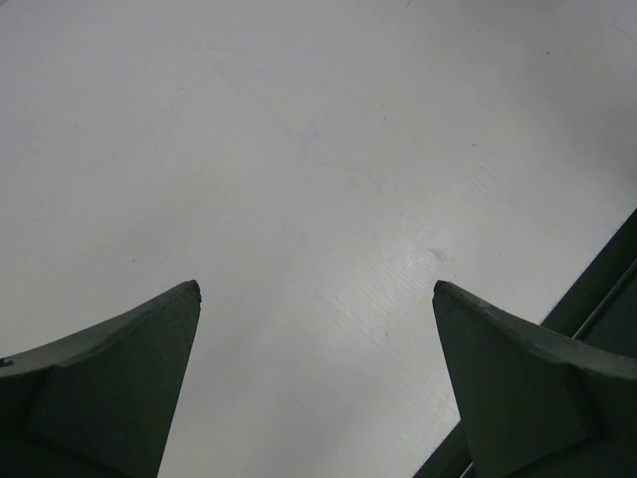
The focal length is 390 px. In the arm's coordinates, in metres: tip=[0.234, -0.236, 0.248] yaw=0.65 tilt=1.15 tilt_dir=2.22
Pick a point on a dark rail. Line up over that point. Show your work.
Dark rail: at (597, 289)
Where the gripper would land: (320, 328)
Gap right in the image: about 0.280 m
Gap up in the image: about 0.037 m
Image right, in the arm's axes = (cos(yaw), sin(yaw)) = (cos(0.65), sin(0.65)) = (0.796, 0.605)
Image up, in the arm's axes = (-sin(yaw), cos(yaw)) = (-0.605, 0.796)
Move = gap right * image right + gap up * image up = 0.280 * (0.796, 0.605) + 0.037 * (-0.605, 0.796) = (0.200, 0.199) m
Goal = tip + move = (0.234, -0.236) + (0.200, 0.199) = (0.434, -0.037) m
Distance to move = sqrt(0.200^2 + 0.199^2) = 0.282 m
Lined up before the move (within 0.02 m)? 0.282 >= 0.02, so no
